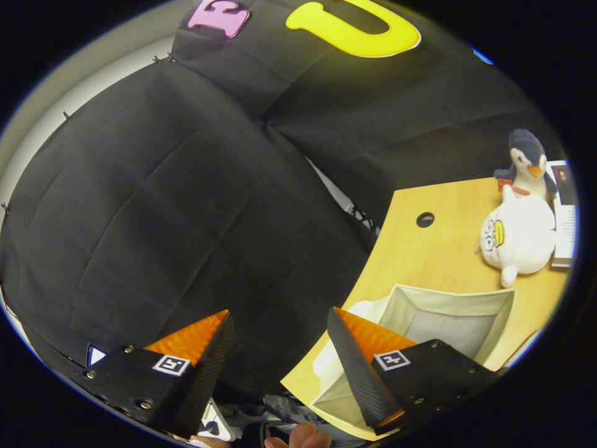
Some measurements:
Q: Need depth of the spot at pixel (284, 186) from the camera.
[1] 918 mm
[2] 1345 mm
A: [1]
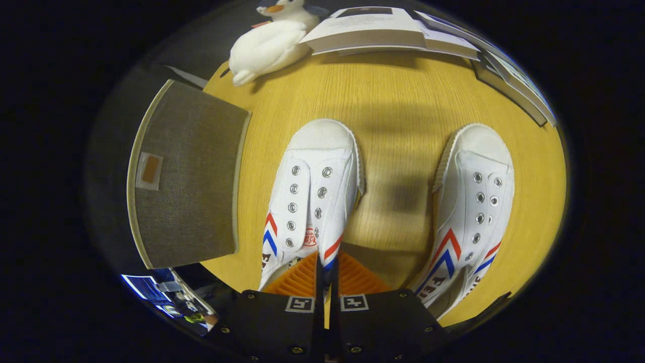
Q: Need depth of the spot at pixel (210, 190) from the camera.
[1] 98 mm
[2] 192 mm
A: [2]
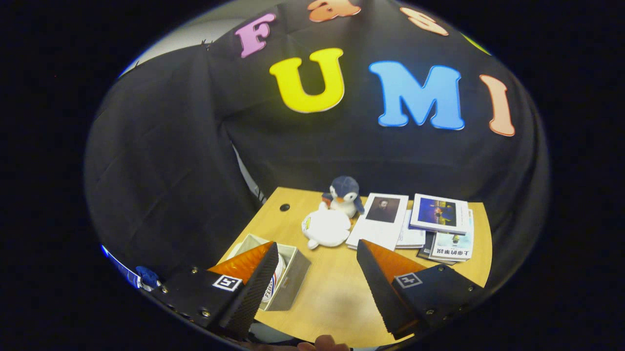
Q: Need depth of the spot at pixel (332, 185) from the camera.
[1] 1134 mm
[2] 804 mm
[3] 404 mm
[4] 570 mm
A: [4]
